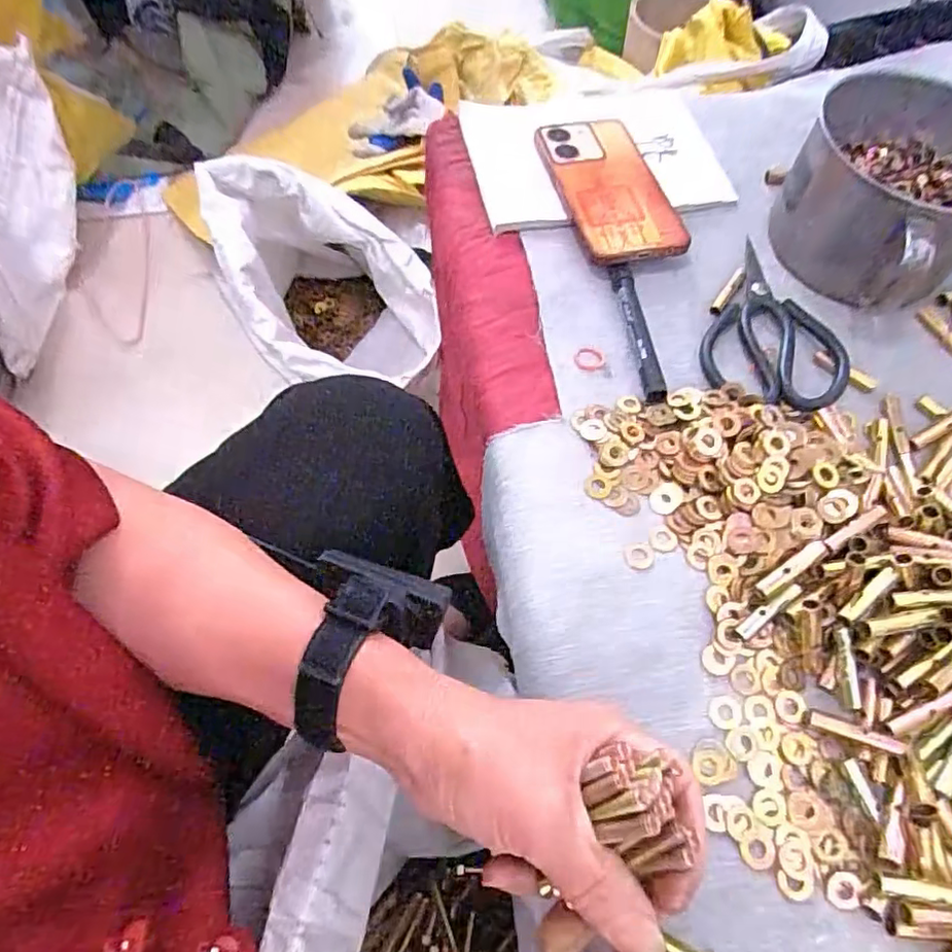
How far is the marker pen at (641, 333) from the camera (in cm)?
42.6
